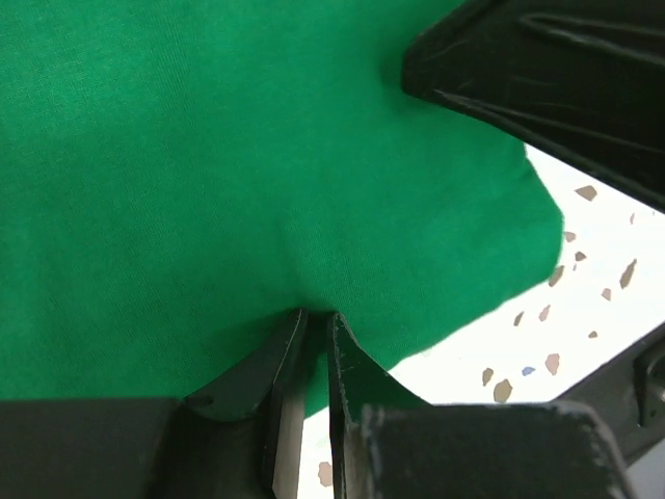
Along the optical axis, point x=616, y=321 is offset behind point x=222, y=255 by 14.5 cm.
Measured from the camera, point x=623, y=111 is 8.4 cm away.
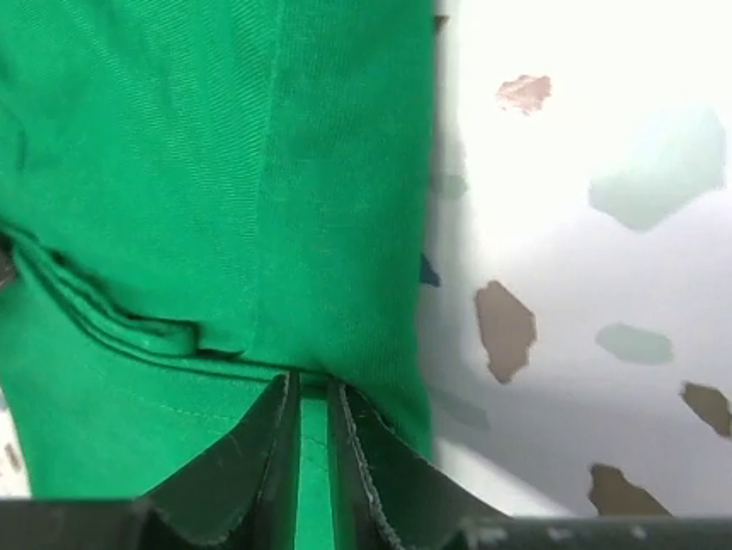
Along the optical axis, point x=53, y=87 is offset behind point x=673, y=45 by 8.3 cm.
Measured from the camera, point x=53, y=145 is 18.5 cm away.
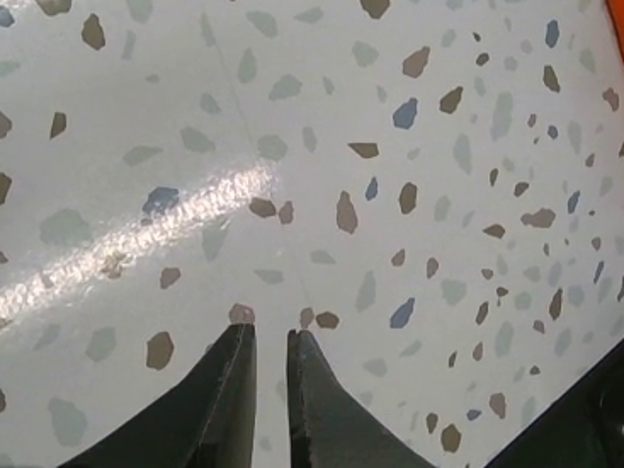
Measured from the camera, point x=551, y=228 is 40.7 cm away.
